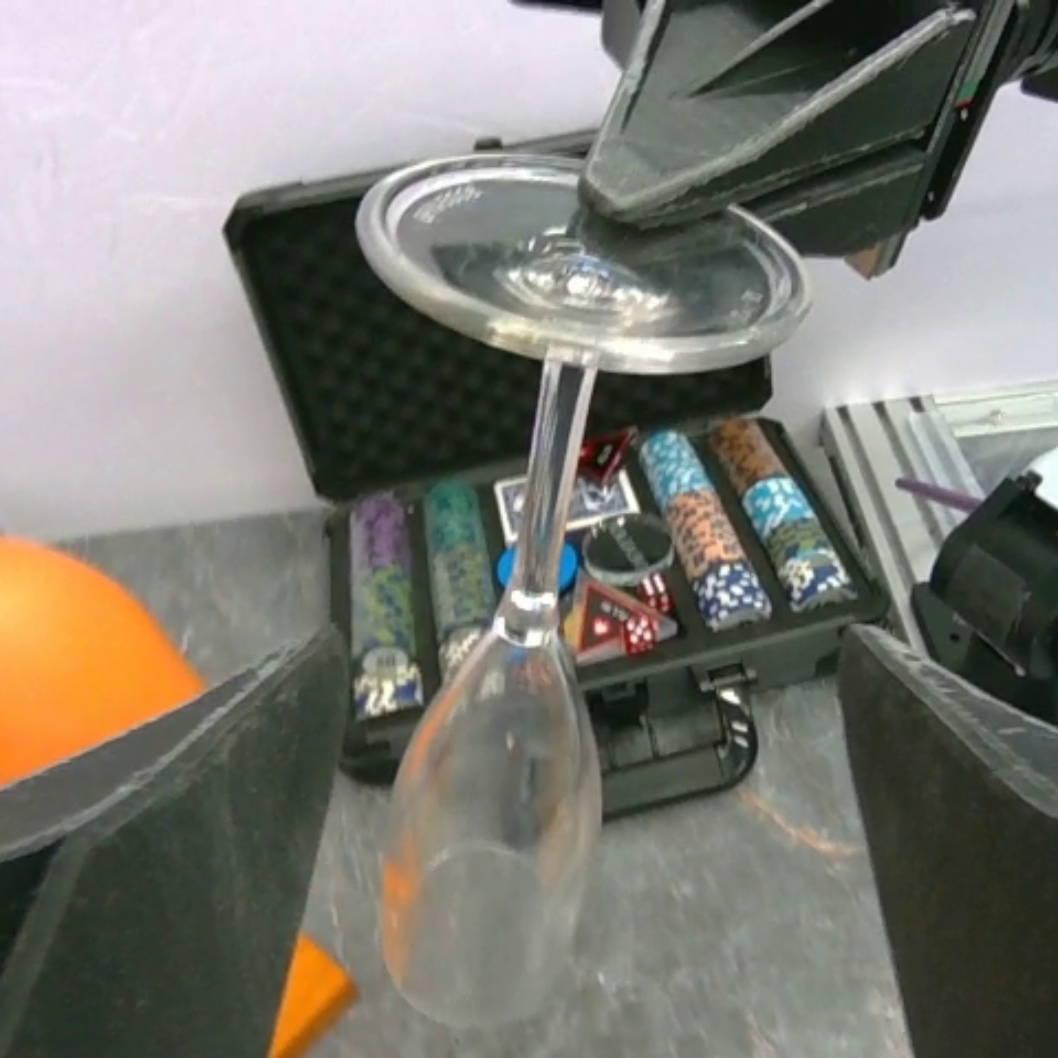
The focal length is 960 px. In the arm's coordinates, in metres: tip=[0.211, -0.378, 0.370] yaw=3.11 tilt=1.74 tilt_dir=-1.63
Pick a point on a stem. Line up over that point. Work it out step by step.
Stem: at (527, 616)
Spot straight below the gripper: below the image
Gap right in the image ~ -0.017 m
Gap up in the image ~ 0.026 m
Image right, in the arm's axes = (cos(yaw), sin(yaw)) = (cos(3.11), sin(3.11)) = (-1.000, 0.032)
Image up, in the arm's axes = (-sin(yaw), cos(yaw)) = (-0.032, -1.000)
Move = gap right * image right + gap up * image up = -0.017 * (-1.000, 0.032) + 0.026 * (-0.032, -1.000) = (0.016, -0.027) m
New position = tip + move = (0.211, -0.378) + (0.016, -0.027) = (0.227, -0.405) m
Distance to move = sqrt(0.016**2 + (-0.027)**2) = 0.031 m
Lined up to begin with (within 0.02 m)? 0.031 >= 0.02, so no
